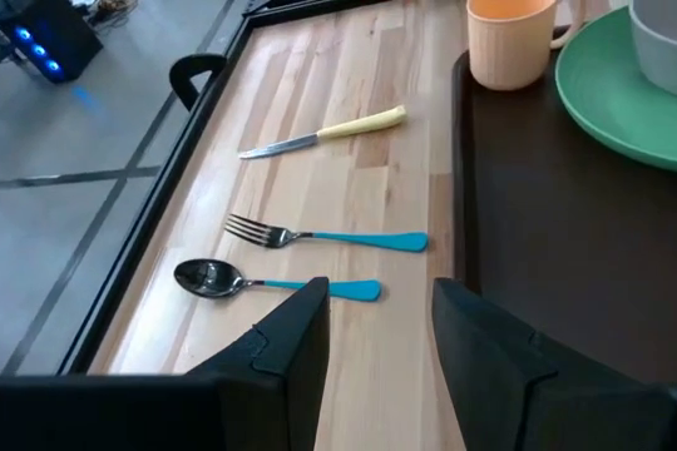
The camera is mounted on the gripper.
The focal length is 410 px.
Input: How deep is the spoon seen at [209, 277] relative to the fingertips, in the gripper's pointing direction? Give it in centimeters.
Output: 24.9 centimeters
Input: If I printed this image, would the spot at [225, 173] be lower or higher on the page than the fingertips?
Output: higher
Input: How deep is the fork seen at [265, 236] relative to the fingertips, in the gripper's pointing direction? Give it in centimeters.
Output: 29.2 centimeters
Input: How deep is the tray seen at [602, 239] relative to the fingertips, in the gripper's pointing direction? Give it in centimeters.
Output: 20.3 centimeters
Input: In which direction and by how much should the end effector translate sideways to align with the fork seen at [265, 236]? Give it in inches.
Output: 3.9 inches left
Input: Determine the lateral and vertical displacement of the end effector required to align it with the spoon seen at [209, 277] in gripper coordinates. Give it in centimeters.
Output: 14.4 centimeters left, then 11.9 centimeters down
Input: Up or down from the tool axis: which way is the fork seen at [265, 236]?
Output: down
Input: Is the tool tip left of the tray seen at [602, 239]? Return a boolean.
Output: true
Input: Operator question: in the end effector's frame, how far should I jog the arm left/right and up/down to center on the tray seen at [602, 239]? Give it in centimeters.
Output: 18.9 centimeters right, then 6.2 centimeters down
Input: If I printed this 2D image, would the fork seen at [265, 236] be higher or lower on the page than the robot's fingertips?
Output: higher
